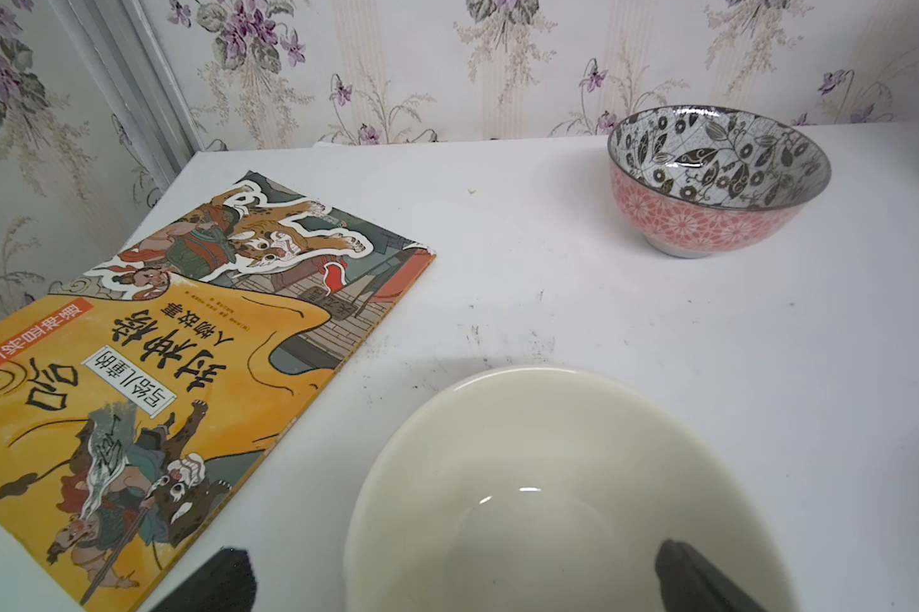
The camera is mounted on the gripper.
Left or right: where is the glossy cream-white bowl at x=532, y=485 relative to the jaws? Right
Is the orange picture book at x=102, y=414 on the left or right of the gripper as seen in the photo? Left
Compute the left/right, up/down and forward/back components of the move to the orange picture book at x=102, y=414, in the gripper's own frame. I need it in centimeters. Left by 16.9 centimeters, down by 4.1 centimeters, forward by 10.2 centimeters
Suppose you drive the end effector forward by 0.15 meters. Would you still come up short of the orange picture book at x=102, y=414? No
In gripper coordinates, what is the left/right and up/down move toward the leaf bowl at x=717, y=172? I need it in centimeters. Right by 18.1 centimeters, up by 4.3 centimeters
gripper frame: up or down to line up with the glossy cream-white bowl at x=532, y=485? Down
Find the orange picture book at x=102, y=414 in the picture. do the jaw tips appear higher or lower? Lower
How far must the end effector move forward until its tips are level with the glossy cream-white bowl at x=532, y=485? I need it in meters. 0.072 meters
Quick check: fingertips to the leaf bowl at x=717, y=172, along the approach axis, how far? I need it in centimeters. 24.2 centimeters
